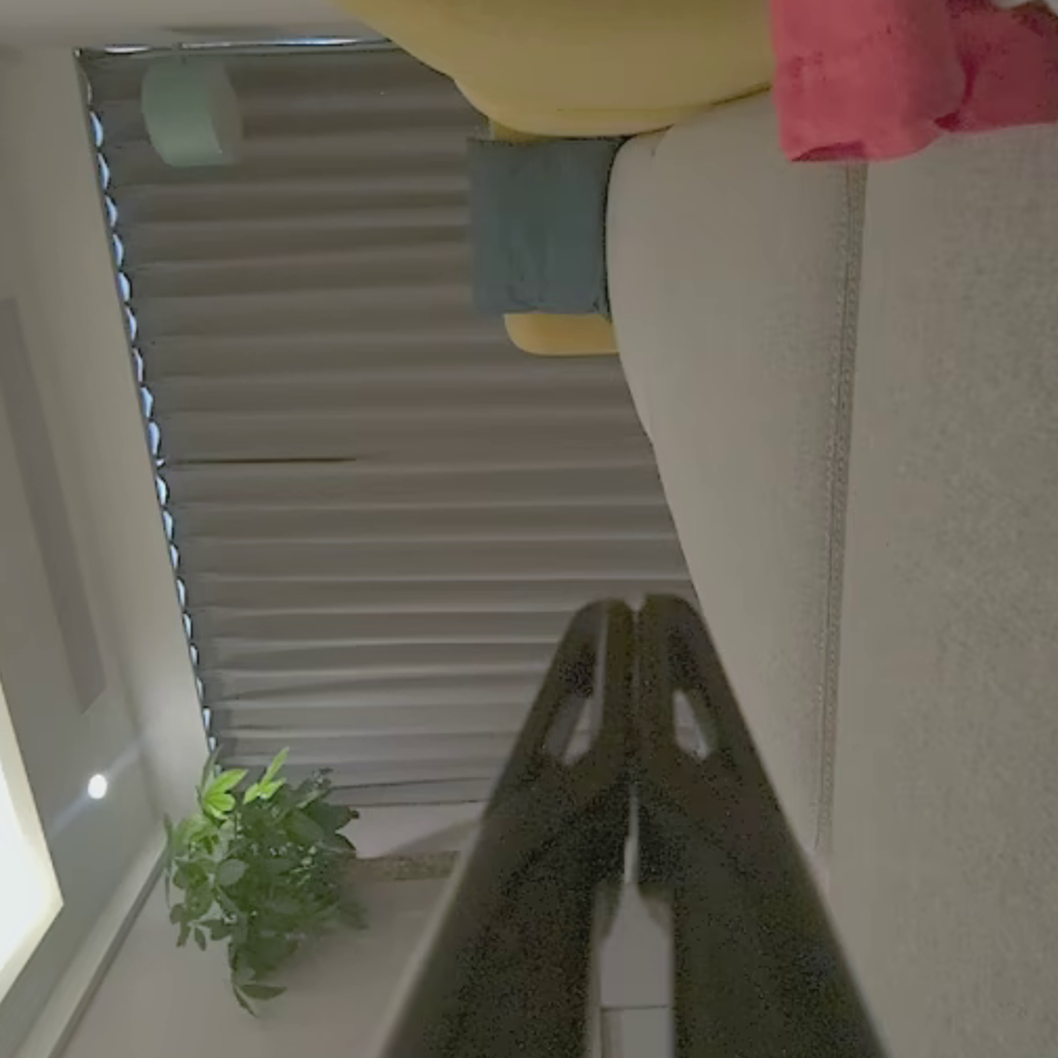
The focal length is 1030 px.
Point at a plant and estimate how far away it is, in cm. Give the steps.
Pixel: (256, 849)
Edges: (181, 933), (334, 803)
Size in pixels = sqrt((334 - 181)^2 + (933 - 803)^2) = 201 px
Real size ≈ 66.2 cm
Depth = focal length * real size / size in pixels = 1030 * 66.2 / 201 = 339.2 cm
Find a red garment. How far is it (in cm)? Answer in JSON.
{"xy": [908, 63], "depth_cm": 17.6}
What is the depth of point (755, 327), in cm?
73.1
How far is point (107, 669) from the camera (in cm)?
409.4
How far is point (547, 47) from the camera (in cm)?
60.3
